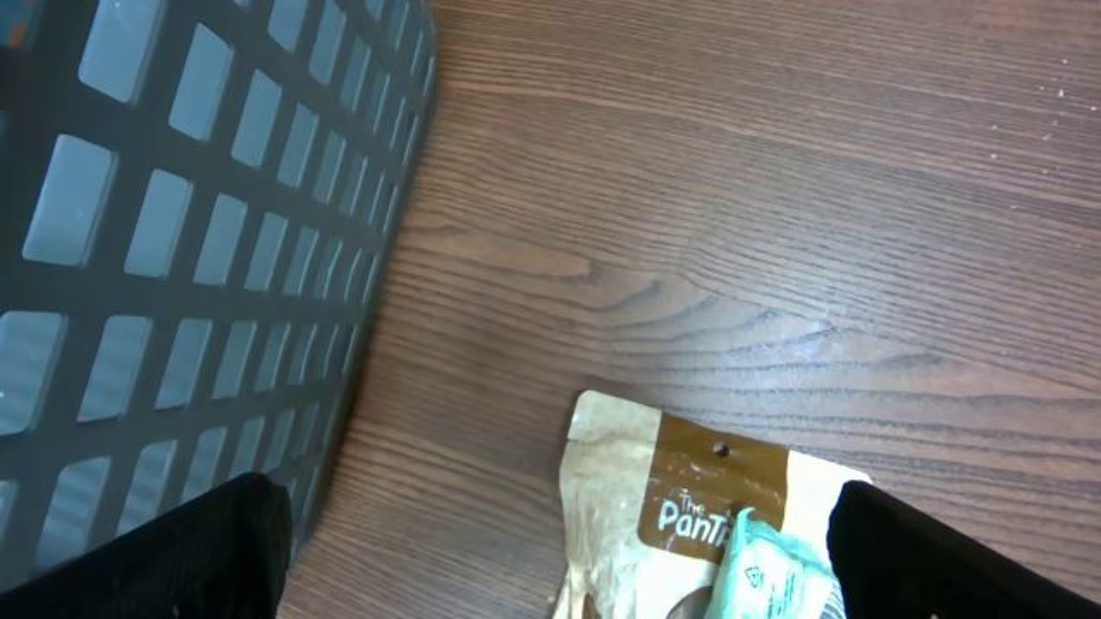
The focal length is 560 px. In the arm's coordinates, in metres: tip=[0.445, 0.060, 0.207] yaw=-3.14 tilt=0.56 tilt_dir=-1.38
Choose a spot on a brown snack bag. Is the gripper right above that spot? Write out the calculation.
Brown snack bag: at (659, 475)
Where the gripper would land: (593, 412)
Error right in the image ~ 0.033 m
Error up in the image ~ -0.028 m
Image right, in the arm's axes = (cos(yaw), sin(yaw)) = (cos(-3.14), sin(-3.14)) = (-1.000, -0.002)
Image up, in the arm's axes = (-sin(yaw), cos(yaw)) = (0.002, -1.000)
Move = error right * image right + error up * image up = 0.033 * (-1.000, -0.002) + (-0.028) * (0.002, -1.000) = (-0.033, 0.028) m
Goal = tip + move = (0.445, 0.060) + (-0.033, 0.028) = (0.412, 0.088) m
Length of the move = sqrt((-0.033)**2 + 0.028**2) = 0.043 m
Lined up (within 0.02 m)? 0.043 >= 0.02, so no
